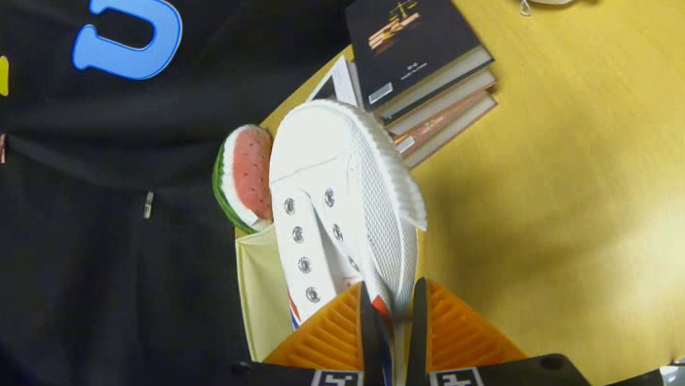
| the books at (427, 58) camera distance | 32.2 cm |
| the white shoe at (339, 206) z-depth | 15.7 cm |
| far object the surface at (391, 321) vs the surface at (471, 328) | the surface at (391, 321) |
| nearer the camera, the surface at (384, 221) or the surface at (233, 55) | the surface at (384, 221) |
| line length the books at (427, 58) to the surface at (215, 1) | 55.1 cm |
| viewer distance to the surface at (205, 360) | 93.7 cm |
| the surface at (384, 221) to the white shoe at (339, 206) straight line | 2.9 cm |
